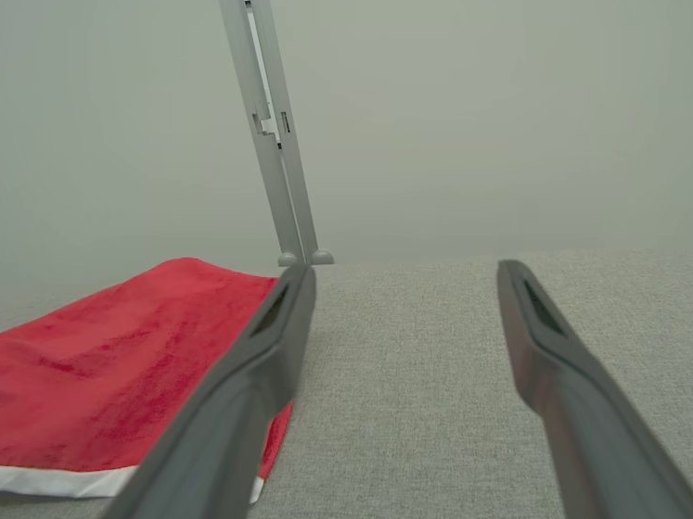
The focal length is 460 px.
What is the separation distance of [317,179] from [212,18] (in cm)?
30.8

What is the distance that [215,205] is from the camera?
88.7 centimetres

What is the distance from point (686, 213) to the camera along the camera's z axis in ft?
2.403

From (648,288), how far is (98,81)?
0.888 meters

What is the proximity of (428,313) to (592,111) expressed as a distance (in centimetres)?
52.2

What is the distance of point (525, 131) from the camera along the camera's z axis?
72.3 centimetres

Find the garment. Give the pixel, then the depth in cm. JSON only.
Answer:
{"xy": [65, 380], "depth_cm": 33.4}

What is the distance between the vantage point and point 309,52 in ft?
2.406

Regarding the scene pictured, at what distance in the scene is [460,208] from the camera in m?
0.803

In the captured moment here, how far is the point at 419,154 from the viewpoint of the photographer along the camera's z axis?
0.773m

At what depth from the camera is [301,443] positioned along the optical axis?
0.964 feet

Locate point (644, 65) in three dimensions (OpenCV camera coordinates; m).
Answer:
(0.459, -0.300, 0.647)

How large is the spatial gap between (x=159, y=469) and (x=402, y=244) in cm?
80.2

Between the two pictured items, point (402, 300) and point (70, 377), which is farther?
point (402, 300)

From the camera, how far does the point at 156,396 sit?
308 mm

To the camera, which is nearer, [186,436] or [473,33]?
[186,436]

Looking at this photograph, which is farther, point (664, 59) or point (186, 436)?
point (664, 59)

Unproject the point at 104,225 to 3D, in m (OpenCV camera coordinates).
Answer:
(-0.476, -0.068, 0.949)
